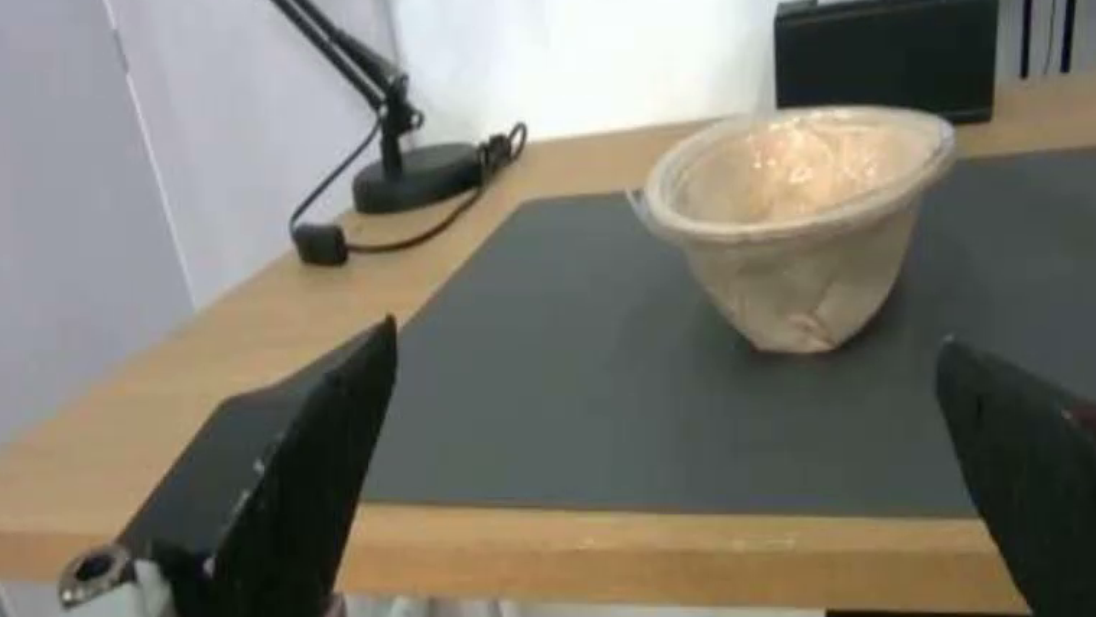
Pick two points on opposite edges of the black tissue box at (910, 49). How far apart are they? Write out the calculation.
Physical span ≈ 19.4 cm
Edge pixels: (774, 49), (994, 49)
Apparent span = 994 − 774 = 220 px
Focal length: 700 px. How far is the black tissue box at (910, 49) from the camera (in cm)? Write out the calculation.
Depth = focal length × physical span / apparent span = 700 × 19.4 / 220 = 61.7 cm
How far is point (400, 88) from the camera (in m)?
0.754
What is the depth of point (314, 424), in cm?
9.9
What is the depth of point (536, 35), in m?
0.858
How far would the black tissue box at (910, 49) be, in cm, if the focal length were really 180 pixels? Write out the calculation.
Depth = focal length × physical span / apparent span = 180 × 19.4 / 220 = 15.9 cm
